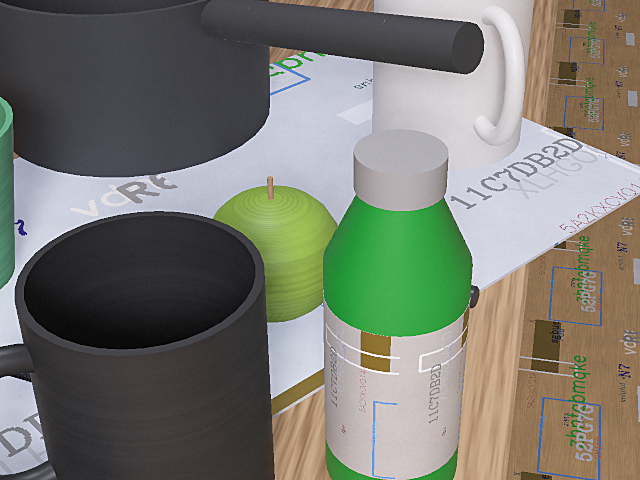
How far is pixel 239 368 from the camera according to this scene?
34.3 cm

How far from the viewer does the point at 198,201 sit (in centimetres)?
57.1

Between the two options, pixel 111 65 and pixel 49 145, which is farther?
pixel 49 145

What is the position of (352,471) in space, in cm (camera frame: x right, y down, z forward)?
(1.2, 8.4, 38.9)

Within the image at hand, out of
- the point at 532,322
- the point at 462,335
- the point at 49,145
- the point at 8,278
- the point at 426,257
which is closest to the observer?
the point at 426,257

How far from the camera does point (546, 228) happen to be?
0.545 m

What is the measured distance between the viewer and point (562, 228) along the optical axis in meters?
0.544

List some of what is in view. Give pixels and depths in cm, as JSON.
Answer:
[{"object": "mug", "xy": [461, 96], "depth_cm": 57.1}]

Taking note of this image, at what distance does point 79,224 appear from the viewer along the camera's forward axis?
0.554m

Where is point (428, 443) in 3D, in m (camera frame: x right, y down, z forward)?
(0.038, 0.072, 0.377)

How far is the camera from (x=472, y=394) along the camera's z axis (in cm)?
44.3

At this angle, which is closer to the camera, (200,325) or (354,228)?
(354,228)

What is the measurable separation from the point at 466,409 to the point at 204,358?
147 millimetres

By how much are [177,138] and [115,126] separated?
3.5 centimetres

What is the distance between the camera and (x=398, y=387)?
14.14 inches

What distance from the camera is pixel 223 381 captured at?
0.339 metres

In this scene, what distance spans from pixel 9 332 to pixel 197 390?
177 millimetres

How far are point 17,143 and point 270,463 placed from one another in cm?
30.2
